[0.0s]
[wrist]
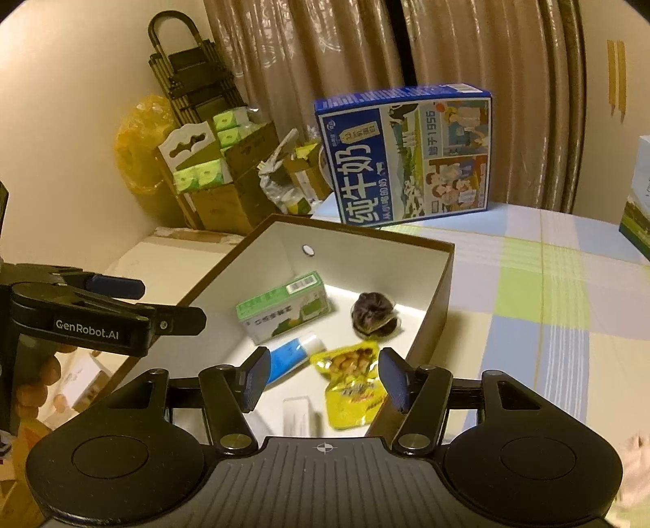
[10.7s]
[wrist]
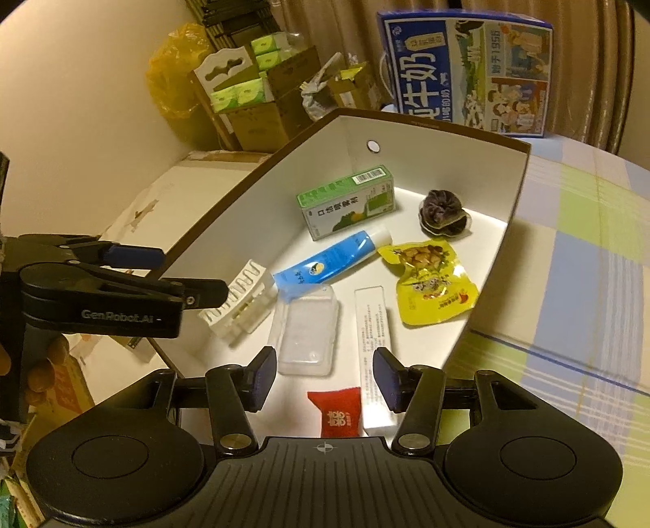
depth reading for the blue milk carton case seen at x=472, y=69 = 345 millimetres
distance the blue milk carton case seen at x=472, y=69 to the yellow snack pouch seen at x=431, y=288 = 345 millimetres
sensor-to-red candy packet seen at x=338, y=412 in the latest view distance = 216 millimetres
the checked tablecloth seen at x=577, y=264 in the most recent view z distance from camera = 256 millimetres
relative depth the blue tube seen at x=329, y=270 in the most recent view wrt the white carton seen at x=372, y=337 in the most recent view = 87 millimetres
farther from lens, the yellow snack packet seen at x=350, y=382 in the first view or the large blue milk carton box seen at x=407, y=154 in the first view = The large blue milk carton box
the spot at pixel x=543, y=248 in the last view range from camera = 282 millimetres
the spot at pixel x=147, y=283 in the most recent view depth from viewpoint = 128 millimetres
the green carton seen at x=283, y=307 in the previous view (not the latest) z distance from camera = 360 millimetres
